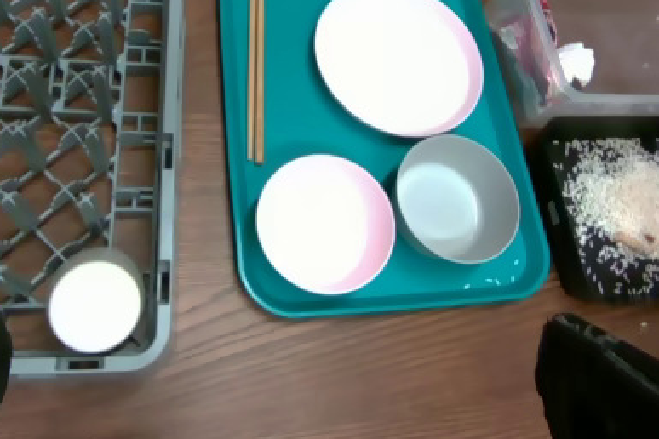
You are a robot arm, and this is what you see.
<question>how far forward must the claw go to be level with the small white cup
Tell me briefly.</question>
<answer>Approximately 19.4 centimeters.</answer>
<question>The small white cup left of the gripper?</question>
<answer>Yes.</answer>
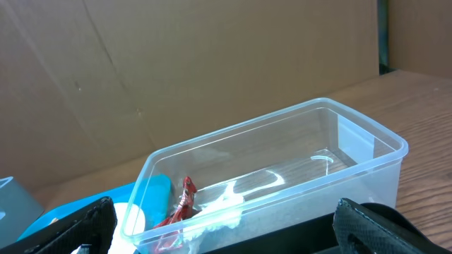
<question>how far forward must the claw go to be level with the tub at (296, 134)
Tell me briefly.</question>
<answer>Approximately 29.0 centimeters.</answer>
<question>The tub at (296, 134) left of the gripper?</question>
<answer>No.</answer>
